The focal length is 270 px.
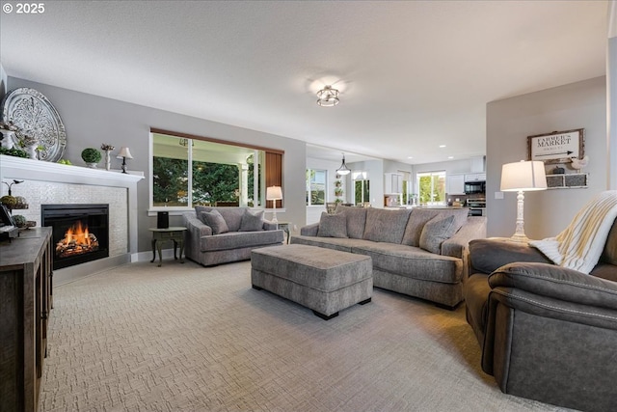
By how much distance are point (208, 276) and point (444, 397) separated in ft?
9.92

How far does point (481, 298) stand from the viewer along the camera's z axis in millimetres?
1597

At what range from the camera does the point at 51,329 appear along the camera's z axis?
2045 mm

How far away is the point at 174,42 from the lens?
2631 millimetres

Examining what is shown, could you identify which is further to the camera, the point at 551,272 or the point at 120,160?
the point at 120,160

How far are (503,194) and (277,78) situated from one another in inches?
147

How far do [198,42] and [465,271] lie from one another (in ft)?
11.0

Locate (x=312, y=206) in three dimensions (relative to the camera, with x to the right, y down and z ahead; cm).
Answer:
(15, 0, 944)

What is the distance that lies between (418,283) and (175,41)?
11.0ft

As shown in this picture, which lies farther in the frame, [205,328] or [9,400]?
[205,328]

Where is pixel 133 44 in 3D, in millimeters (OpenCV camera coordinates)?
(-1765, -1624, 2676)

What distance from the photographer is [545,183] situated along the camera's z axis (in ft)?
8.70

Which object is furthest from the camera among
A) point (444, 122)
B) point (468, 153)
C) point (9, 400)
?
point (468, 153)

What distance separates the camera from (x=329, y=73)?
3.26 meters

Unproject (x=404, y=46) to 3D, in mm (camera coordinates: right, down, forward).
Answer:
(963, -1596, 2662)

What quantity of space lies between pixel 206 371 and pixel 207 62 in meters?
3.03

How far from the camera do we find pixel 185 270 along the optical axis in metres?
3.88

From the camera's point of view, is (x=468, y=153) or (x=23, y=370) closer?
(x=23, y=370)

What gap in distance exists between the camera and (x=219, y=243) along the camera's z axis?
410 centimetres

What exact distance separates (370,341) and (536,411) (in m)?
0.90

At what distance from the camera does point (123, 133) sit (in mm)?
4320

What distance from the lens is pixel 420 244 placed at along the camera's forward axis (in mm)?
2963

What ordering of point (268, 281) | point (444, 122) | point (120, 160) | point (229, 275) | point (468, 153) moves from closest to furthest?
point (268, 281)
point (229, 275)
point (120, 160)
point (444, 122)
point (468, 153)
